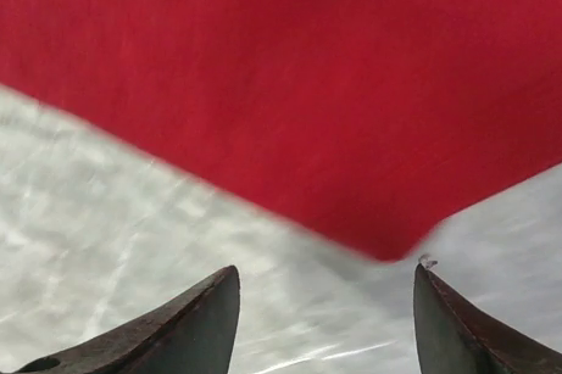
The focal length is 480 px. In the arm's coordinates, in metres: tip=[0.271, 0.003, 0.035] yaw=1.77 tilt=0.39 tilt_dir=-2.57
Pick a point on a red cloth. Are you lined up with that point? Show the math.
Red cloth: at (360, 81)
Where the gripper would land: (337, 235)
Gap right in the image ≈ 0.007 m
Gap up in the image ≈ 0.056 m
Image right, in the arm's axes = (cos(yaw), sin(yaw)) = (cos(1.77), sin(1.77)) = (-0.198, 0.980)
Image up, in the arm's axes = (-sin(yaw), cos(yaw)) = (-0.980, -0.198)
Move = gap right × image right + gap up × image up = 0.007 × (-0.198, 0.980) + 0.056 × (-0.980, -0.198) = (-0.056, -0.004) m
Goal = tip + move = (0.271, 0.003) + (-0.056, -0.004) = (0.215, -0.001) m
Distance to move = √((-0.056)² + (-0.004)²) = 0.056 m
Lined up (within 0.02 m)? 0.056 ≥ 0.02, so no
